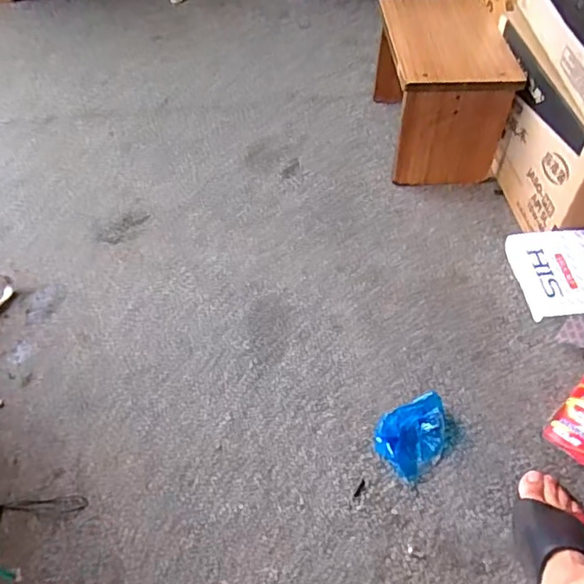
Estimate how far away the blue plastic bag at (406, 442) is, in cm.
74.0
